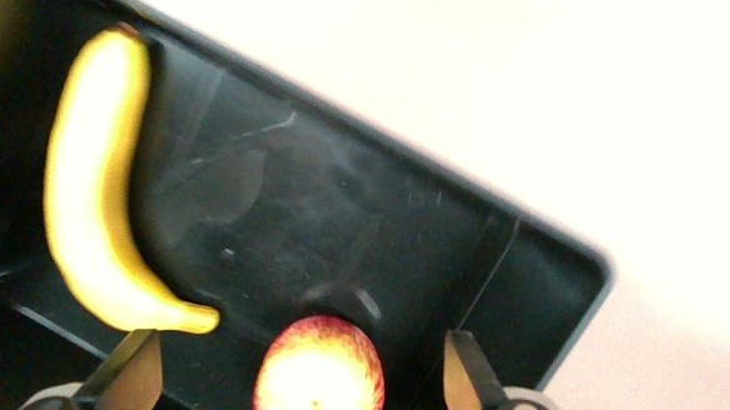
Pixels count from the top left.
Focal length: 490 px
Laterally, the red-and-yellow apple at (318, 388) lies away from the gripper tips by 0.003 m to the right.
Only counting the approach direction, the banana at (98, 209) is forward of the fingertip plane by 0.120 m.
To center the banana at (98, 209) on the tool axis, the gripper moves 0.127 m to the left and 0.032 m up.
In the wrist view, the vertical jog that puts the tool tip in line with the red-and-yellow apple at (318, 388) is 0.051 m down.
